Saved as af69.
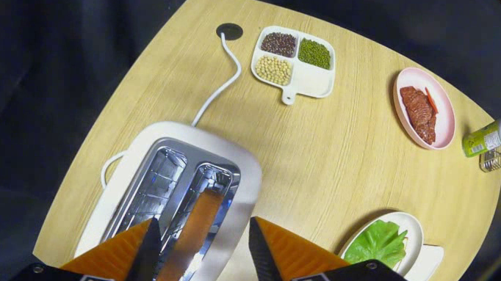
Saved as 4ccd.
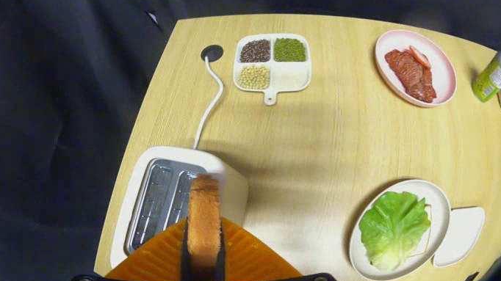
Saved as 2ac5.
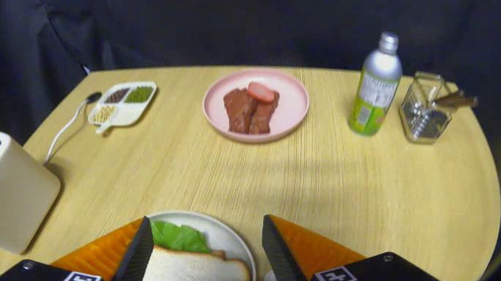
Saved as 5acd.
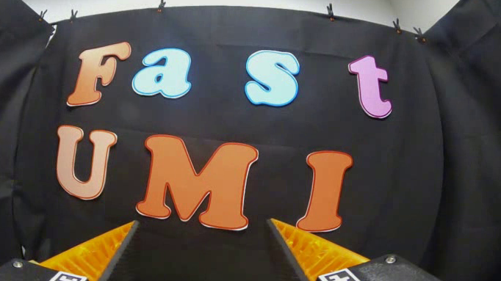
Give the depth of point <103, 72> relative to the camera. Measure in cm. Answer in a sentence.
Seen from the camera, point <103, 72> lies at a depth of 83.7 cm.
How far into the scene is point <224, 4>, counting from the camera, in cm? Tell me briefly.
Point <224, 4> has a depth from the camera of 96.1 cm.
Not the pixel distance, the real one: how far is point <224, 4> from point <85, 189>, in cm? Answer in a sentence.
Measured point to point, point <224, 4> and point <85, 189> are 110.9 cm apart.
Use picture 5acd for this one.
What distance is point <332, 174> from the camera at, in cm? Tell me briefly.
Point <332, 174> sits 77.9 cm from the camera.
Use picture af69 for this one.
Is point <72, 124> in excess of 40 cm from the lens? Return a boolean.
true
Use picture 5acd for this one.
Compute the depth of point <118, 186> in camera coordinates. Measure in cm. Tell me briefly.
The depth at point <118, 186> is 72.9 cm.
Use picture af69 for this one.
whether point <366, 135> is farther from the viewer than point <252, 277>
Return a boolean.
true
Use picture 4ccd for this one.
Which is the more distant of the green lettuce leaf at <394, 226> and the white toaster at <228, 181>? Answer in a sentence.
Between the green lettuce leaf at <394, 226> and the white toaster at <228, 181>, the object deeper in the scene is the green lettuce leaf.
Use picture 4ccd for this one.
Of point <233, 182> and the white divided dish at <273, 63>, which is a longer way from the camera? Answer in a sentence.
Measured from the camera, the farther of point <233, 182> and the white divided dish at <273, 63> is the white divided dish at <273, 63>.
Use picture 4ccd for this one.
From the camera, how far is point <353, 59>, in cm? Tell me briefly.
Point <353, 59> has a depth from the camera of 46.3 cm.
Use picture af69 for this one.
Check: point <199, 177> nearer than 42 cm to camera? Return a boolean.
true
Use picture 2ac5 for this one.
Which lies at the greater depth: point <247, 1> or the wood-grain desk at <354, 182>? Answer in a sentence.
Out of point <247, 1> and the wood-grain desk at <354, 182>, the one further from the camera is point <247, 1>.
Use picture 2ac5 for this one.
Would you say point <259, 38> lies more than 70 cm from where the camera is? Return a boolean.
false
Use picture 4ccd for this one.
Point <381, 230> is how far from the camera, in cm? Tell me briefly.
The distance between the lens and point <381, 230> is 32.3 cm.
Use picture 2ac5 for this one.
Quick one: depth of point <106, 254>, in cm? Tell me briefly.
Point <106, 254> is at a depth of 8.7 cm.
